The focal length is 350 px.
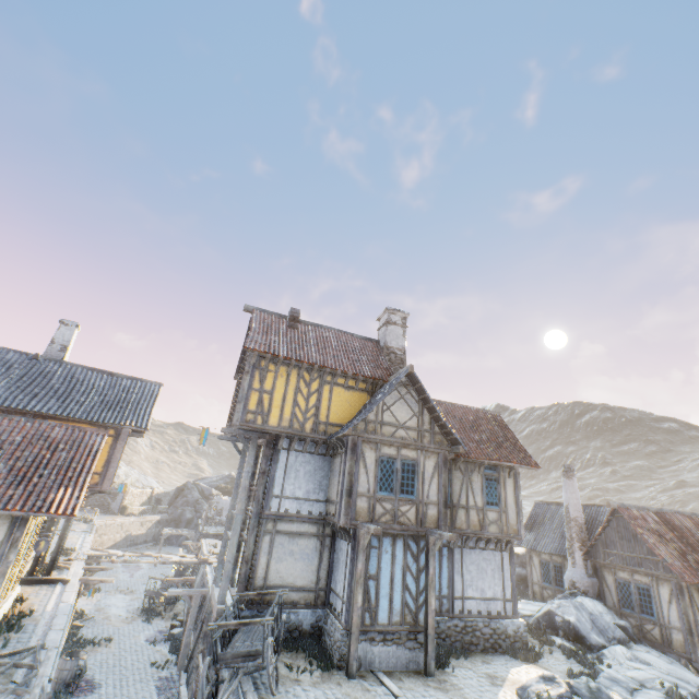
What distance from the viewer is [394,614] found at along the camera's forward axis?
38.3ft

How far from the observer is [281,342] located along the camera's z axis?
15.5 m

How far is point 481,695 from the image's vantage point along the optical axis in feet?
33.4

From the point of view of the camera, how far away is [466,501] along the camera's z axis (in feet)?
48.6

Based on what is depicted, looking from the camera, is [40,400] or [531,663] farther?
[40,400]

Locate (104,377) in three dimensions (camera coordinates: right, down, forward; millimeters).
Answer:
(-13757, 1563, 19609)

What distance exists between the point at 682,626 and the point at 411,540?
13734 millimetres

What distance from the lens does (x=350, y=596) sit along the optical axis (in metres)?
11.4

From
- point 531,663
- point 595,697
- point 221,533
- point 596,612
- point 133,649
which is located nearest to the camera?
point 595,697

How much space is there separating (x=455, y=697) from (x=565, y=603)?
9.71 metres

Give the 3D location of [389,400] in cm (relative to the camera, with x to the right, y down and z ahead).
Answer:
(161, 205, 1411)

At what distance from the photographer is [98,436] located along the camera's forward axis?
1450cm

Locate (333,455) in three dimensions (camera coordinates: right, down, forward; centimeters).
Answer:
(-66, 447, 1466)

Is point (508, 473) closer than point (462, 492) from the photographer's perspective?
No

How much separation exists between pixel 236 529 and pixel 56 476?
6.65 metres

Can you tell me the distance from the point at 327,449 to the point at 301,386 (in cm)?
288

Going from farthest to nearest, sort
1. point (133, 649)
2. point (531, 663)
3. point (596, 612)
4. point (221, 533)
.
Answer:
1. point (221, 533)
2. point (133, 649)
3. point (596, 612)
4. point (531, 663)

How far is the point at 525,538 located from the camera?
943 inches

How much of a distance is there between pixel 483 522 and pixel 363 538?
6.25 metres

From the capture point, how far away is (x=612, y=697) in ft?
32.9

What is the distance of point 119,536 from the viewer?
38.3 m

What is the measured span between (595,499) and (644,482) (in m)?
15.6
